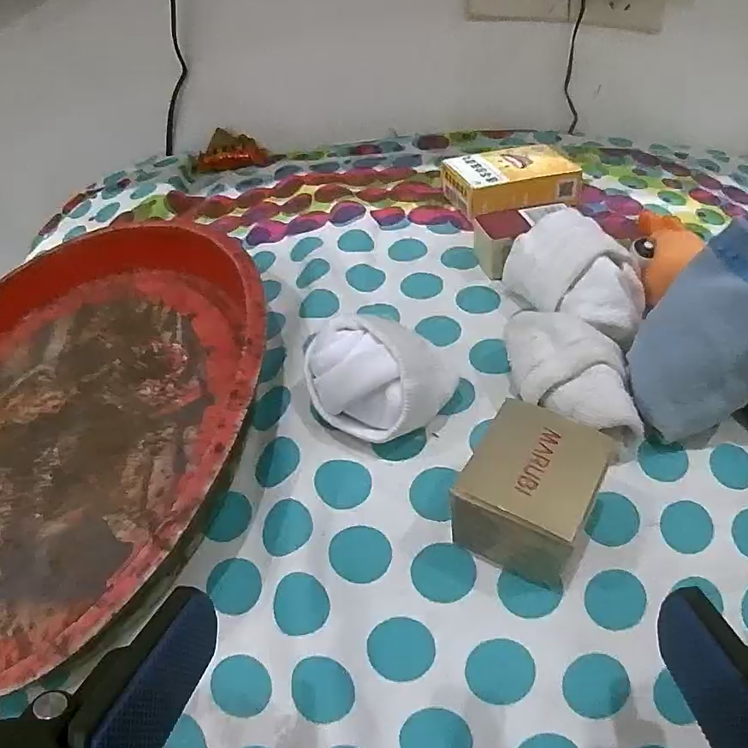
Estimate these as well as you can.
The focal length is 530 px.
The blue sock at pixel (x=731, y=338) and the round red tray at pixel (x=46, y=449): which one is nearer to the camera?
Answer:
blue sock
For my depth test, please say which of the orange toy at pixel (x=671, y=248) and the gold Marubi box at pixel (x=530, y=492) is the farther object.
Answer:
orange toy
For my depth test, please say which of the yellow box at pixel (x=513, y=180) and the dotted tablecloth at pixel (x=406, y=680) is the farther object.
Answer:
yellow box
How wide does the hand have to open to take the gold Marubi box at pixel (x=530, y=492), in cm? Just the number.
Answer:
4.4
